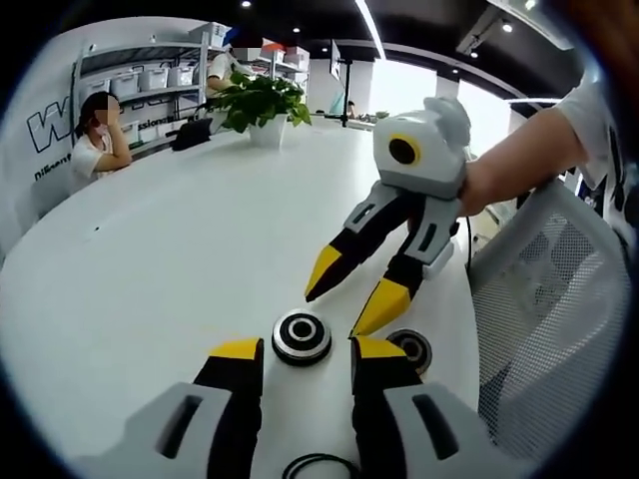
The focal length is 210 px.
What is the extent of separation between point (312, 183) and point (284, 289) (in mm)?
283

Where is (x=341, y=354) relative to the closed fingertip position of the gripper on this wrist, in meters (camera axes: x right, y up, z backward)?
(0.015, -0.026, -0.030)

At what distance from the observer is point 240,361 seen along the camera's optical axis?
8.0 cm

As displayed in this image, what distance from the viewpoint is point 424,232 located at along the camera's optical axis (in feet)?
0.47

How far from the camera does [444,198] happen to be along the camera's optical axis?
147 millimetres

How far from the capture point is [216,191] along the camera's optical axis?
368 millimetres

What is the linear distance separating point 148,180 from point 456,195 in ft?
2.21

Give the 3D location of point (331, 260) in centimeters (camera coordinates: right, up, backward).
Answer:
(1.2, -1.4, -17.2)

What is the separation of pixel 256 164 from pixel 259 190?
19.3 cm

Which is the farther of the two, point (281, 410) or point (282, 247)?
point (282, 247)

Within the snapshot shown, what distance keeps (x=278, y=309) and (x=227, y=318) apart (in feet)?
0.15

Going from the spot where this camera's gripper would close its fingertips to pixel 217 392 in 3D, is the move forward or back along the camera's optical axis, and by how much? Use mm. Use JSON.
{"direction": "back", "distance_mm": 60}

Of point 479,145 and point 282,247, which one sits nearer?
point 282,247

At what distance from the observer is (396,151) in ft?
0.47

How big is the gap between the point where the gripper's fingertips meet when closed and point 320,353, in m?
0.03

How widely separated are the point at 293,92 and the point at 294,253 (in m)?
0.67

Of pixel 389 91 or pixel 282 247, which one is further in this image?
pixel 389 91

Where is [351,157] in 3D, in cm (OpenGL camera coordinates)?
(11.5, 28.8, -65.5)

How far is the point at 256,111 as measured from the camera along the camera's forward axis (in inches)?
23.56

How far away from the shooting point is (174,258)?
0.690ft

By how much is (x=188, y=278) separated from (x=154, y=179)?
1.496 feet

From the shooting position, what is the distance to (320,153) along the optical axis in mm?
661

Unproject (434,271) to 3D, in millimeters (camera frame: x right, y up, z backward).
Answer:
(83, -20, -132)

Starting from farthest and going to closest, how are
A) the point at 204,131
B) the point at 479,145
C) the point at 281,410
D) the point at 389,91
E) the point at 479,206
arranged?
1. the point at 389,91
2. the point at 479,145
3. the point at 204,131
4. the point at 479,206
5. the point at 281,410

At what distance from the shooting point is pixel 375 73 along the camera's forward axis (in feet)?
12.31

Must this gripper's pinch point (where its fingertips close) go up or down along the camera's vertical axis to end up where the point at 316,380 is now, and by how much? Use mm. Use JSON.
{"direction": "down", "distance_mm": 38}

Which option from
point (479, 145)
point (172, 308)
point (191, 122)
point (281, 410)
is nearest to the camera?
point (281, 410)
